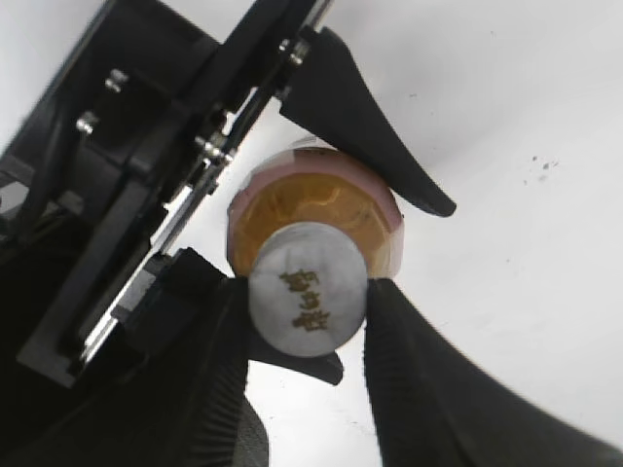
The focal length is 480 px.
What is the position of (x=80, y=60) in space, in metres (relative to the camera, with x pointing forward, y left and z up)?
(0.116, 0.056, 0.037)

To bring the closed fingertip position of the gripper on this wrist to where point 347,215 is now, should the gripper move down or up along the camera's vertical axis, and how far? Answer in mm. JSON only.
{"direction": "up", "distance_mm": 26}

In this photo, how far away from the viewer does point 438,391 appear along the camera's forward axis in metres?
0.07

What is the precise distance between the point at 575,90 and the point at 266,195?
25.6cm

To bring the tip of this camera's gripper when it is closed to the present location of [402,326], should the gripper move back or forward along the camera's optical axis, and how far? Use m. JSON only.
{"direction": "back", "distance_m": 0.029}

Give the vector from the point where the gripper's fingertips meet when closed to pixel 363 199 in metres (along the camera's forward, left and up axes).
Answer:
(0.029, -0.017, 0.030)

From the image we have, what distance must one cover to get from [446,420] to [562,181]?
0.987 ft

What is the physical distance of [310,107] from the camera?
0.474 feet

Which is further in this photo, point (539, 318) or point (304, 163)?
point (539, 318)

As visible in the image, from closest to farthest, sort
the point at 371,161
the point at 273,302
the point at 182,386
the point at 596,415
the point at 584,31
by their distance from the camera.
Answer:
the point at 182,386 < the point at 273,302 < the point at 371,161 < the point at 584,31 < the point at 596,415

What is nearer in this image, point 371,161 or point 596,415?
point 371,161

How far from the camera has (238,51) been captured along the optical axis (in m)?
0.14

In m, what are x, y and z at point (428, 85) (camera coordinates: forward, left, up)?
(0.314, -0.075, 0.086)

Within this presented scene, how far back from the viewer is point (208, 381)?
0.249 ft

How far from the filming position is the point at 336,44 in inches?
5.40

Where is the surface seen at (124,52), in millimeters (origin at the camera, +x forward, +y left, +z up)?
(119, 47, 40)

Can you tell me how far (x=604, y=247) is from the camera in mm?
328

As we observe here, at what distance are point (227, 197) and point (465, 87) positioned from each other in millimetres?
175

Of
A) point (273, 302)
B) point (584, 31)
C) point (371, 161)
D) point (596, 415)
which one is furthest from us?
point (596, 415)

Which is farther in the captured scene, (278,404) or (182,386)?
(278,404)

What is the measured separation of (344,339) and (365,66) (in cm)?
23.8

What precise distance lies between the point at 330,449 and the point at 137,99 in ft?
1.05

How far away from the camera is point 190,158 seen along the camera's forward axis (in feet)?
0.44

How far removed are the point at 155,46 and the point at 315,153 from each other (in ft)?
0.20

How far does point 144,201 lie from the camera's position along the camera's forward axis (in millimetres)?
133

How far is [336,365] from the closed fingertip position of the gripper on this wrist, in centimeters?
5.2

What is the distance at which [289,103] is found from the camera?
0.481 feet
